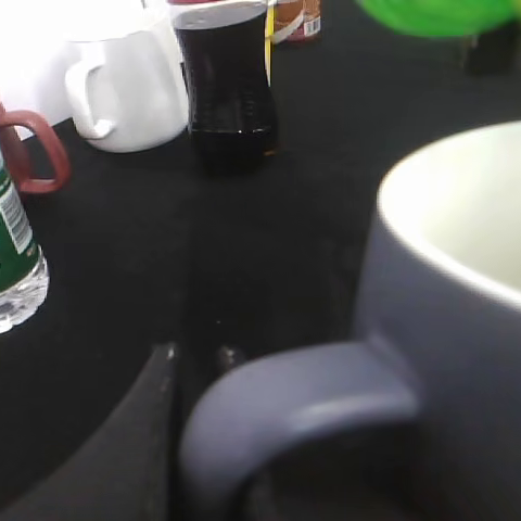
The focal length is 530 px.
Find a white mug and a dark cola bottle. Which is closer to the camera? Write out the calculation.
White mug: at (129, 88), depth ≈ 39.9 cm
Dark cola bottle: at (226, 76), depth ≈ 33.2 cm
Depths: 33.2 < 39.9
Answer: dark cola bottle
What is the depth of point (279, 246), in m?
0.286
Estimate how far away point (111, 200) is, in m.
0.358
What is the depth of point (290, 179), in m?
0.341
